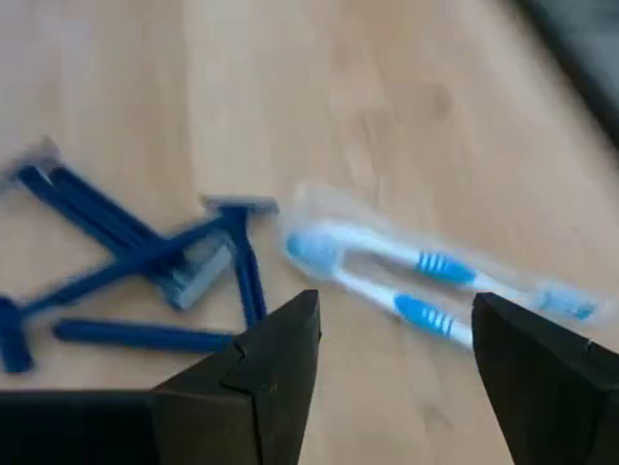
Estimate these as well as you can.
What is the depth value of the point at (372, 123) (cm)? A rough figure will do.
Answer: 29 cm
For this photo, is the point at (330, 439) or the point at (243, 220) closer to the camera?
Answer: the point at (330, 439)
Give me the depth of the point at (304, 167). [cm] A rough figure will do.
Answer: 27 cm
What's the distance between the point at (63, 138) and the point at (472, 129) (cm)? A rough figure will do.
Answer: 27 cm
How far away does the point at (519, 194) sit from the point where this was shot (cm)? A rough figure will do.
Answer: 27 cm
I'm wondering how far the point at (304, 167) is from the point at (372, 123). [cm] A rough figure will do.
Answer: 7 cm
